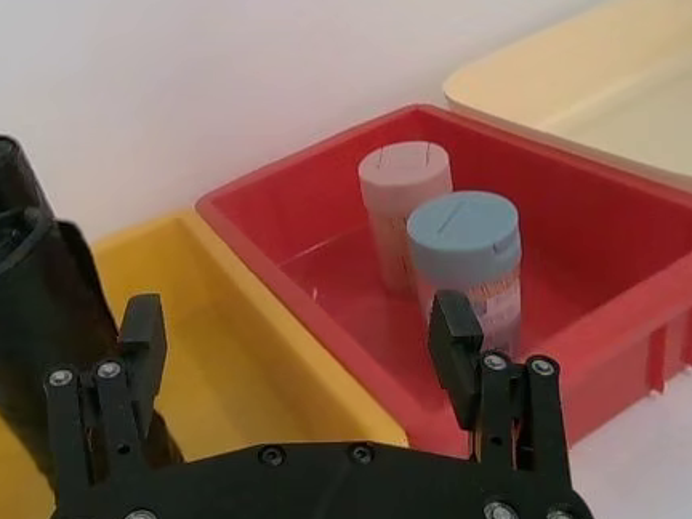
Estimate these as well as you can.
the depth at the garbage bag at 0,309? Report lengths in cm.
Approximately 17.1 centimetres.
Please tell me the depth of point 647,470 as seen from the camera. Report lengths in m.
Approximately 0.265 metres.
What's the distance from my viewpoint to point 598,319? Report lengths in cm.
Approximately 24.3 centimetres.
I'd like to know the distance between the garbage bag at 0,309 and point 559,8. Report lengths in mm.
Approximately 575 millimetres.
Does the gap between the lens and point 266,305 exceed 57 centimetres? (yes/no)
No.
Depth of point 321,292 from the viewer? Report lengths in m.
Approximately 0.402 metres.
